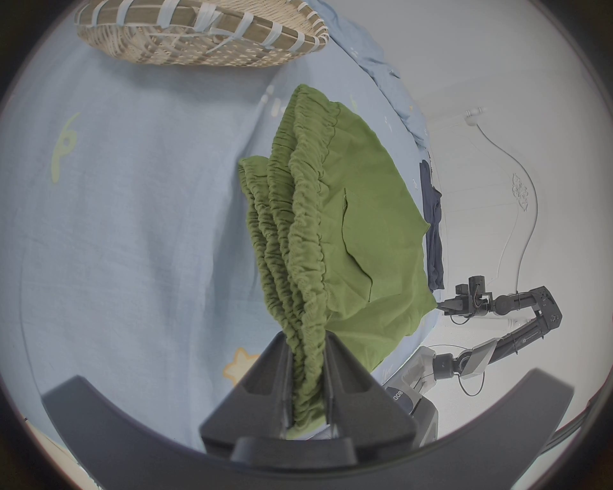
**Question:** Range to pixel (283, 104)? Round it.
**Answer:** Around 0.14 m

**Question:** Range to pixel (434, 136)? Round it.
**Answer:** Around 0.90 m

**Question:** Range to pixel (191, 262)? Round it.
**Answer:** Around 0.09 m

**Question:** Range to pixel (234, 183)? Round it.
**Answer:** Around 0.11 m

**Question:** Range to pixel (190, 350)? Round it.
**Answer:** Around 0.08 m

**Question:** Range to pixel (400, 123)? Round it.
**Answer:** Around 0.53 m

